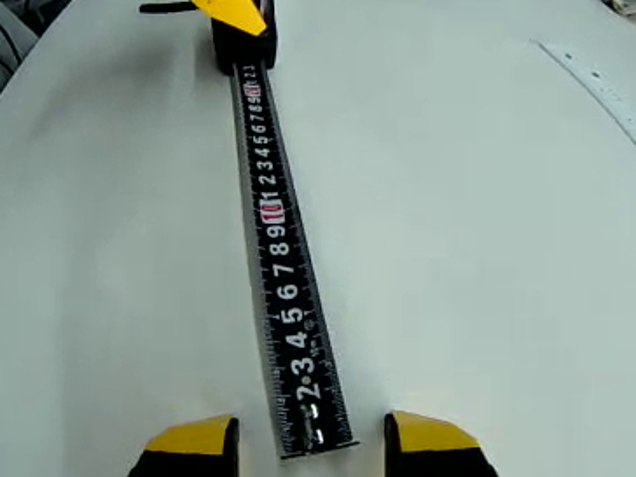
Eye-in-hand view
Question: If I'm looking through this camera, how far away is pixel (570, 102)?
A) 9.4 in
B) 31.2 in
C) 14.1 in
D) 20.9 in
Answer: A) 9.4 in

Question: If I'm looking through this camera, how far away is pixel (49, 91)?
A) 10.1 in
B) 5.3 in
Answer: A) 10.1 in

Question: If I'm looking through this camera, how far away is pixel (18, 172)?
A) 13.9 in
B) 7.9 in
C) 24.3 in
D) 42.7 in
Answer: B) 7.9 in

